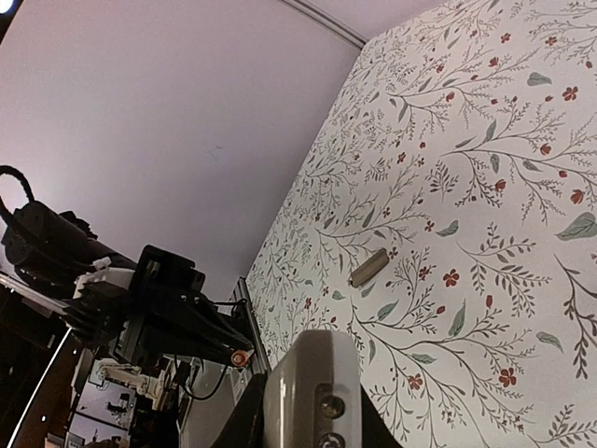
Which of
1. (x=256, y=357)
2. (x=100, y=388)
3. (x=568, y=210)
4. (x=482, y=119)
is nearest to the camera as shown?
(x=568, y=210)

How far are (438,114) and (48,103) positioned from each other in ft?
2.849

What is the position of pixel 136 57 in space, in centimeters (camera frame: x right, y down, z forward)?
(-40.3, -40.9, 64.3)

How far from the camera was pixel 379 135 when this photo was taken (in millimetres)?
480

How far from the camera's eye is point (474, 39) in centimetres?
33.5

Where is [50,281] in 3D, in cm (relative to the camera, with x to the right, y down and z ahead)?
(-20.8, 4.9, 20.7)

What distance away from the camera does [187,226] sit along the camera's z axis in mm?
790

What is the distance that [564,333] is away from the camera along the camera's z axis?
0.146 meters

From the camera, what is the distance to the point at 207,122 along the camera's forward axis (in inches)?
29.08

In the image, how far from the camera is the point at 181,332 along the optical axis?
9.00 inches

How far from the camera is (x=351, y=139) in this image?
0.575 meters

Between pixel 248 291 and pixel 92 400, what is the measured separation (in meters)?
3.939

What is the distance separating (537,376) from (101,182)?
0.878 m

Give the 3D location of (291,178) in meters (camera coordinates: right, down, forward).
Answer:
(-0.022, -0.116, 0.831)

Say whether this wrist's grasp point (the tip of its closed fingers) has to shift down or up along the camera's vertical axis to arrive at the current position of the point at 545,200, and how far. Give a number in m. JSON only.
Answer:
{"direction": "up", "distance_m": 0.070}

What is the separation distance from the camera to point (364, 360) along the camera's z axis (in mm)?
310

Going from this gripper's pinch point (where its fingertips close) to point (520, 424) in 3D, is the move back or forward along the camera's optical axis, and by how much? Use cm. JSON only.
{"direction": "forward", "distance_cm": 5.0}

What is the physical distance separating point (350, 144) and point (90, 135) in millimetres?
625

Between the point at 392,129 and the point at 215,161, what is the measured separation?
47.3 centimetres

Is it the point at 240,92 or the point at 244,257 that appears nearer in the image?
the point at 240,92

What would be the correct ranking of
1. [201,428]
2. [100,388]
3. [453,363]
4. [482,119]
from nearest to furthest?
[453,363] < [482,119] < [201,428] < [100,388]

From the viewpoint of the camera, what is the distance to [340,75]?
2.621 ft

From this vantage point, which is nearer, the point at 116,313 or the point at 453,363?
the point at 116,313

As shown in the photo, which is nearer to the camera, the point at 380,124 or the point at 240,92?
the point at 380,124

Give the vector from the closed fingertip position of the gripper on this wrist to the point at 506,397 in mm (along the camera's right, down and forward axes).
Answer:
(139, 66, 70)

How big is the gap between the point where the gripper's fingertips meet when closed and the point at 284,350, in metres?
0.404

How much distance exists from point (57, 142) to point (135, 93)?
0.245m
